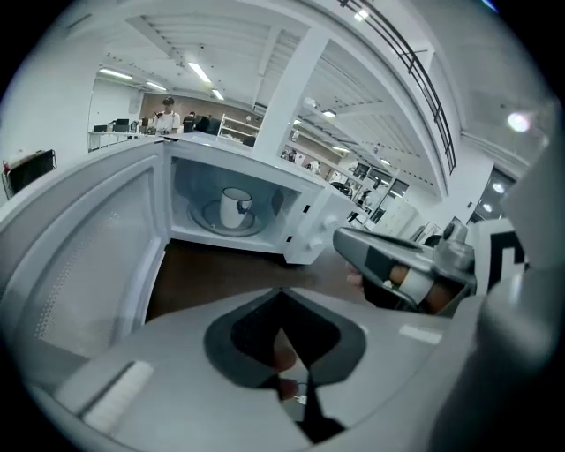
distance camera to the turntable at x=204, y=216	33.9 centimeters
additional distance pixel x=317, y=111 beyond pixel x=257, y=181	54.4 centimeters
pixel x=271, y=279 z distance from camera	32.2 centimeters
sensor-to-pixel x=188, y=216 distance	31.0 centimeters
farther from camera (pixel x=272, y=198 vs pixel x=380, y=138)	pixel x=380, y=138
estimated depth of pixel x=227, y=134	413.3 centimeters
